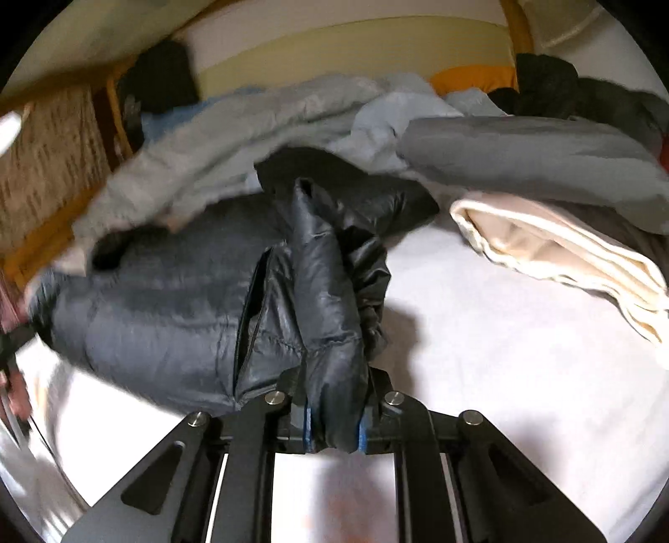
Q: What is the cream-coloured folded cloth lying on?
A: The cream-coloured folded cloth is lying on the white sheet.
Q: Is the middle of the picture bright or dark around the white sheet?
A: Bright and well lit
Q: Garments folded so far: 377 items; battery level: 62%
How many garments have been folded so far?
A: 377 items
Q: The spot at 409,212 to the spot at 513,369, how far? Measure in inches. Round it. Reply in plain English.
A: Straight line: 8 inches.
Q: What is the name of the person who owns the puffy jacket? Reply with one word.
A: Unknown
